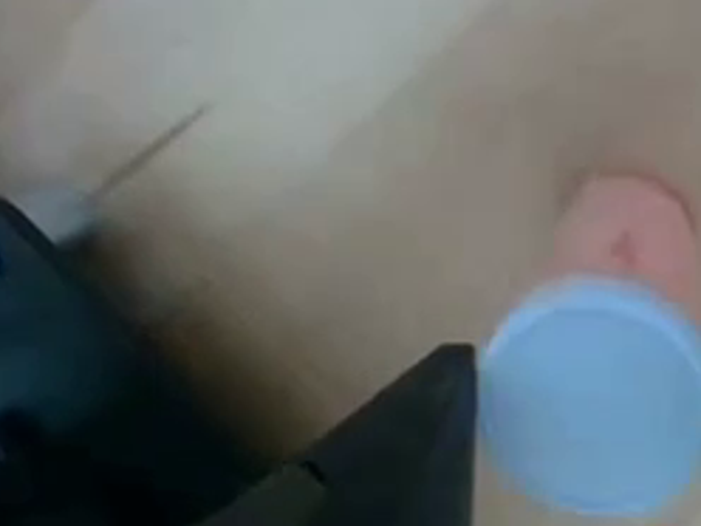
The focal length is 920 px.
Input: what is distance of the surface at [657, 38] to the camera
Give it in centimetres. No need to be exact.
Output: Somewhere near 14 centimetres.
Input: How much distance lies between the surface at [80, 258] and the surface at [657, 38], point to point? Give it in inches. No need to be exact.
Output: Straight line: 5 inches.
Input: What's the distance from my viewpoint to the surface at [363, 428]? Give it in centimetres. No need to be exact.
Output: Looks like 8 centimetres.
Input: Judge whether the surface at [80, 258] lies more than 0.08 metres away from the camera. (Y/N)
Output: Y
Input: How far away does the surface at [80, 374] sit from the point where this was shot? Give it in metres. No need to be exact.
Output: About 0.17 metres.
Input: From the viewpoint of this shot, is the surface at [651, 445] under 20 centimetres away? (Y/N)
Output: Y
